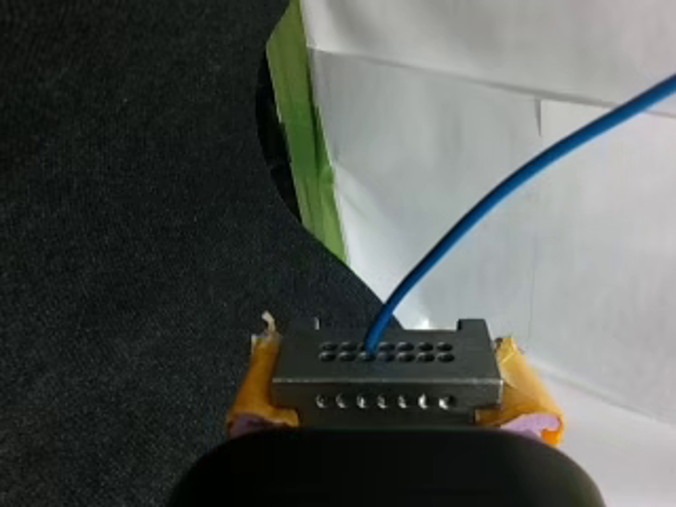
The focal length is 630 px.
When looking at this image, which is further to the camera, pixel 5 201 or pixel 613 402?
pixel 613 402

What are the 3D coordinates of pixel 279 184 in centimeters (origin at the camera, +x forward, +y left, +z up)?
(61.5, 5.5, 6.6)

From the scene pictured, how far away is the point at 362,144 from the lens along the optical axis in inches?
20.75

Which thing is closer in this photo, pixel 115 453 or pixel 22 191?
pixel 22 191

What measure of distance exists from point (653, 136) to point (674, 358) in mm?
167

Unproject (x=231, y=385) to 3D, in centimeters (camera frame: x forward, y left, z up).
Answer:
(51.8, 8.6, -10.7)

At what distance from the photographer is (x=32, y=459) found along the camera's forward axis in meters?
0.43

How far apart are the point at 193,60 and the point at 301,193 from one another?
173 millimetres

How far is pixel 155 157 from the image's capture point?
48.4 centimetres

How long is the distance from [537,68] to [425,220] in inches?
6.50

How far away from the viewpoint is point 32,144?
0.40 metres

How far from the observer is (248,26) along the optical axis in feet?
1.61

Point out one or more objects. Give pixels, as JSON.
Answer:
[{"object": "connector", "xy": [385, 374]}]

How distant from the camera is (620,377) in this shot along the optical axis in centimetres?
48.2

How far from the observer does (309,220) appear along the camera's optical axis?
2.023 feet

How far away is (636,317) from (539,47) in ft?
0.67

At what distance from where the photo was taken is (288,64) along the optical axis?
0.54m

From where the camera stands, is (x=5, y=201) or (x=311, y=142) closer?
(x=5, y=201)
